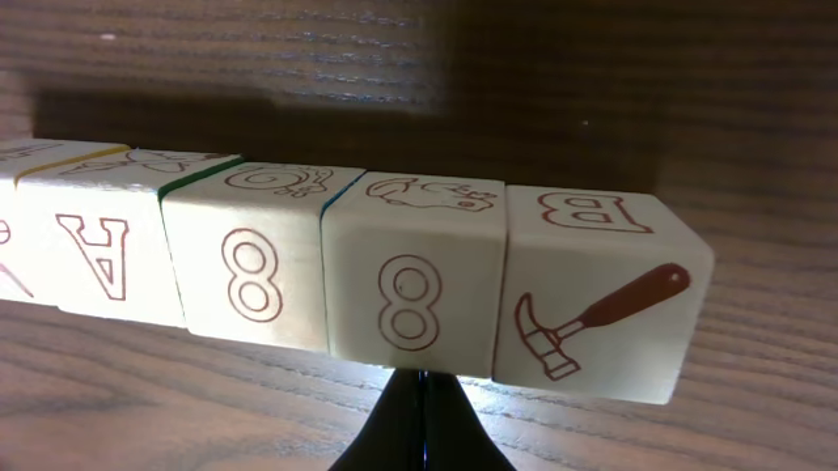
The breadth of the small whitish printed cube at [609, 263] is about 29 millimeters.
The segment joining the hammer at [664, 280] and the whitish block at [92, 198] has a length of 96 millimeters.
